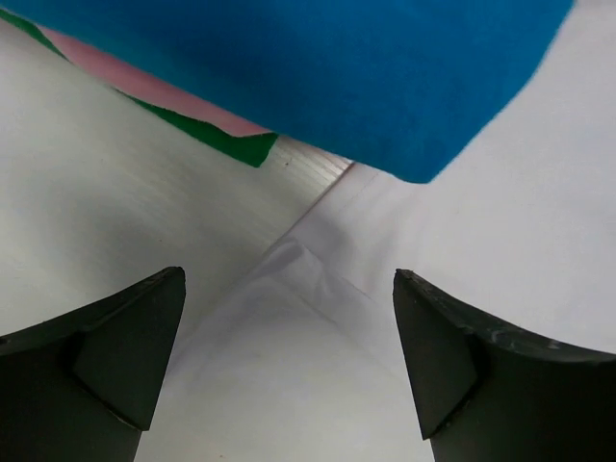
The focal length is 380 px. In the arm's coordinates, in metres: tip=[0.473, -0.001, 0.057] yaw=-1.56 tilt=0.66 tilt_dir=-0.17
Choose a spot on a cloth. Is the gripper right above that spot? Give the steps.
Cloth: at (388, 84)
Where the gripper would land: (278, 246)
Offset right in the picture ≈ 0.021 m
Offset up in the picture ≈ 0.065 m
Picture right, in the arm's axes = (cos(yaw), sin(yaw)) = (cos(-1.56), sin(-1.56)) = (0.011, -1.000)
Picture up, in the arm's axes = (-sin(yaw), cos(yaw)) = (1.000, 0.011)
Move = offset right · picture right + offset up · picture up = 0.021 · (0.011, -1.000) + 0.065 · (1.000, 0.011) = (0.065, -0.020) m
New position = tip + move = (0.473, -0.001) + (0.065, -0.020) = (0.538, -0.021) m
Length of the move = √(0.065² + (-0.020)²) = 0.068 m
Lined up (within 0.02 m)? 0.068 ≥ 0.02, so no
